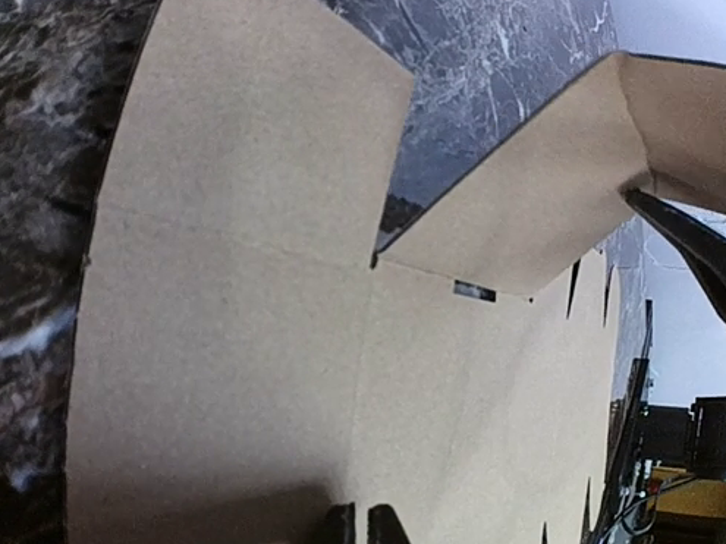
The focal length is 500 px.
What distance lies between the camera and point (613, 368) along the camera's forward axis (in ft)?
1.21

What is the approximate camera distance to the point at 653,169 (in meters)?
0.13

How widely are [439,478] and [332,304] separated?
68mm

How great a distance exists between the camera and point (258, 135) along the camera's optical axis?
0.08 meters

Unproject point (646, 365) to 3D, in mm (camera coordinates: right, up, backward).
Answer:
(343, -115, -538)

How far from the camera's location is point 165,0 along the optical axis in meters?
0.06

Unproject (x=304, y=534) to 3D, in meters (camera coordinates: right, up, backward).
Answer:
(-0.011, -0.050, -0.087)

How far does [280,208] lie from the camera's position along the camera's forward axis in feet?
0.27

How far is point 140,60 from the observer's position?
0.06m

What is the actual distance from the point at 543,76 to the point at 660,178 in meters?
0.10

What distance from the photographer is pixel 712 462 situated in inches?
15.58

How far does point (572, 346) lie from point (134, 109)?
232 millimetres

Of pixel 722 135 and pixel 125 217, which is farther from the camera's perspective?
pixel 722 135

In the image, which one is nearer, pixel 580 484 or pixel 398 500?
pixel 398 500

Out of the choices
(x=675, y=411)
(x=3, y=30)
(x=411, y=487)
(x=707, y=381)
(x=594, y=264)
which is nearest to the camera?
(x=3, y=30)

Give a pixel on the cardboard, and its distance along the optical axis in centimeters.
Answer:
(235, 345), 7.5 centimeters

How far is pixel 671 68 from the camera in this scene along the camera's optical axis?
0.08m

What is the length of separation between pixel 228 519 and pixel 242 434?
0.049 feet
